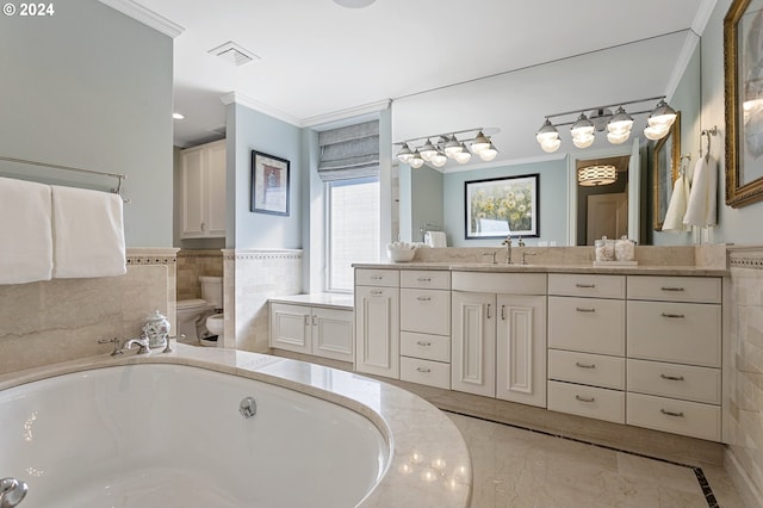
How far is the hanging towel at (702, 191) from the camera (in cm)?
191.6
